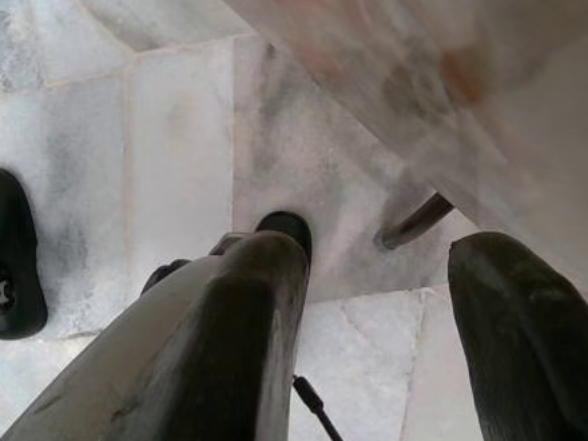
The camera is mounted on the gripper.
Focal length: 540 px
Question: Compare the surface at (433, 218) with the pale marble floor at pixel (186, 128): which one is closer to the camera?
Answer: the surface at (433, 218)

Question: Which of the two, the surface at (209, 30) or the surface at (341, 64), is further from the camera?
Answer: the surface at (209, 30)

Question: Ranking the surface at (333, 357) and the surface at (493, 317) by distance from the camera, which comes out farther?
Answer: the surface at (333, 357)

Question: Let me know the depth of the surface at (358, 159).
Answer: 62.2 cm

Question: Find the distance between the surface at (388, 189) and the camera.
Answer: 62.5 cm

